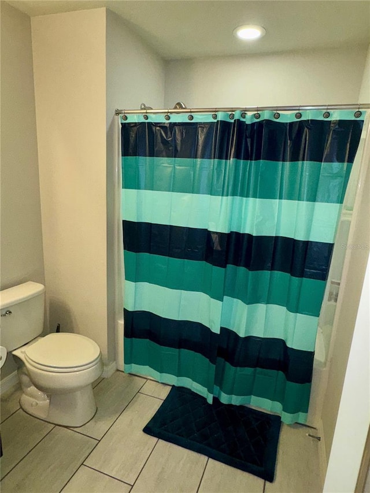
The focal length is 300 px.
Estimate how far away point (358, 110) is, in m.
1.389
